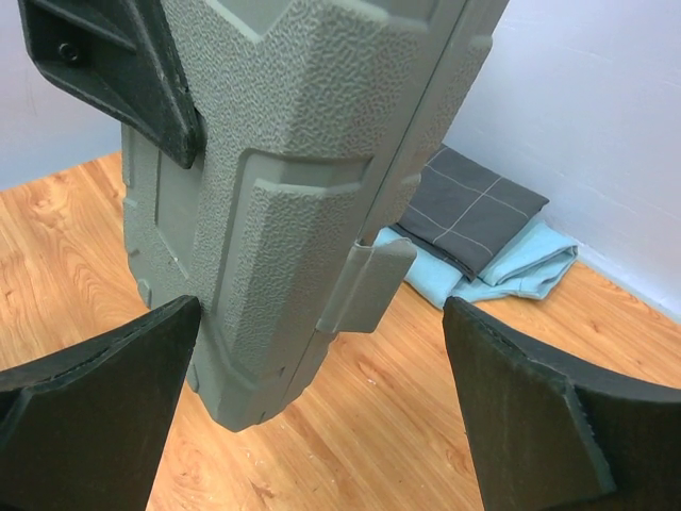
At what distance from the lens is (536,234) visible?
1.861 ft

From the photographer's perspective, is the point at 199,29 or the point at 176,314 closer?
the point at 199,29

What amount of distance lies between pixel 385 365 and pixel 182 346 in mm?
350

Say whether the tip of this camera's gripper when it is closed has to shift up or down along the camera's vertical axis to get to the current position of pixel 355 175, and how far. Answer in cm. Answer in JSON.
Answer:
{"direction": "up", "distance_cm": 3.8}

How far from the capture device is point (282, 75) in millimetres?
83

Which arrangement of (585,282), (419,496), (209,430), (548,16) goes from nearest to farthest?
(419,496) < (209,430) < (548,16) < (585,282)

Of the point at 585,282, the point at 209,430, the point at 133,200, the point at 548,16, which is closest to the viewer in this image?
the point at 133,200

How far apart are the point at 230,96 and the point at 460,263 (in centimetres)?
45.1

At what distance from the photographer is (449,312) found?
14.4 centimetres

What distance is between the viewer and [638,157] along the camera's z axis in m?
0.488

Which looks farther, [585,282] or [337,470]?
[585,282]

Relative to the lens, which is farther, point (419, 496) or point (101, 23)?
point (419, 496)

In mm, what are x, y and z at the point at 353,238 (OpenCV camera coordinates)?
(4, -4, 113)

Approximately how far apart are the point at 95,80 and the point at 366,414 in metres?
0.374

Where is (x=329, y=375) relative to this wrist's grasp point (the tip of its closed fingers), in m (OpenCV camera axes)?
(-0.002, 0.112, 0.297)

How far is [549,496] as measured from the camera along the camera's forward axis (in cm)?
7.8

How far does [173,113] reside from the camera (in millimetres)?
113

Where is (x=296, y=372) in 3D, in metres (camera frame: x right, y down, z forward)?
(-0.016, 0.046, 0.161)

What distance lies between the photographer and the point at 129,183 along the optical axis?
7.00 inches

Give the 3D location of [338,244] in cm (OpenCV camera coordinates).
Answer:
(0.0, -0.2, 11.2)

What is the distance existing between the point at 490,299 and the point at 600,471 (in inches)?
19.15

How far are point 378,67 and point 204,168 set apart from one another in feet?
0.213

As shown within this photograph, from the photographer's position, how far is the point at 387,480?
37.7cm

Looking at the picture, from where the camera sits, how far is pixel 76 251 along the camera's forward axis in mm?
548

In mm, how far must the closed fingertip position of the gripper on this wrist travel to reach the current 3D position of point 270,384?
37

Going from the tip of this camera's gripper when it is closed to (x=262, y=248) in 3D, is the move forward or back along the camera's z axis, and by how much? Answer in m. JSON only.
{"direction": "back", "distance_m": 0.041}

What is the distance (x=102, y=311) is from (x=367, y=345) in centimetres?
31.5
